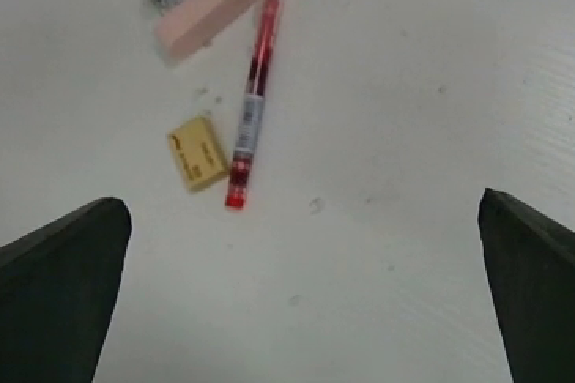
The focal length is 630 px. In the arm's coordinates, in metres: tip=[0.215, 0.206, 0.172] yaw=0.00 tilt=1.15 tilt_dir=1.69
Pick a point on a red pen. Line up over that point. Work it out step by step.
Red pen: pixel (252, 109)
Going straight down, the gripper lands at: (399, 252)
Gap right in the picture ≈ -0.070 m
Gap up in the picture ≈ 0.074 m
Picture right, in the arm's axes = (cos(yaw), sin(yaw)) = (cos(0.00), sin(0.00)) = (1.000, 0.000)
Picture up, in the arm's axes = (-sin(yaw), cos(yaw)) = (0.000, 1.000)
Move = gap right × picture right + gap up × picture up = -0.070 × (1.000, 0.000) + 0.074 × (0.000, 1.000) = (-0.070, 0.074) m
Goal = tip + move = (0.215, 0.206) + (-0.070, 0.074) = (0.145, 0.280) m
Length of the move = √((-0.070)² + 0.074²) = 0.102 m
Lined up already (within 0.02 m)? 0.102 ≥ 0.02, so no
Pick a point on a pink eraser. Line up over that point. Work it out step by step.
Pink eraser: pixel (192, 21)
Going straight down, the gripper lands at: (399, 252)
Gap right in the picture ≈ -0.097 m
Gap up in the picture ≈ 0.118 m
Picture right, in the arm's axes = (cos(yaw), sin(yaw)) = (cos(0.00), sin(0.00)) = (1.000, 0.000)
Picture up, in the arm's axes = (-sin(yaw), cos(yaw)) = (0.000, 1.000)
Move = gap right × picture right + gap up × picture up = -0.097 × (1.000, 0.000) + 0.118 × (0.000, 1.000) = (-0.097, 0.118) m
Goal = tip + move = (0.215, 0.206) + (-0.097, 0.118) = (0.118, 0.324) m
Length of the move = √((-0.097)² + 0.118²) = 0.153 m
Lined up already (within 0.02 m)? 0.153 ≥ 0.02, so no
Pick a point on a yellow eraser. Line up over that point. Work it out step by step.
Yellow eraser: pixel (192, 144)
Going straight down, the gripper lands at: (399, 252)
Gap right in the picture ≈ -0.101 m
Gap up in the picture ≈ 0.057 m
Picture right, in the arm's axes = (cos(yaw), sin(yaw)) = (cos(0.00), sin(0.00)) = (1.000, 0.000)
Picture up, in the arm's axes = (-sin(yaw), cos(yaw)) = (0.000, 1.000)
Move = gap right × picture right + gap up × picture up = -0.101 × (1.000, 0.000) + 0.057 × (0.000, 1.000) = (-0.101, 0.057) m
Goal = tip + move = (0.215, 0.206) + (-0.101, 0.057) = (0.114, 0.263) m
Length of the move = √((-0.101)² + 0.057²) = 0.116 m
Lined up already (within 0.02 m)? 0.116 ≥ 0.02, so no
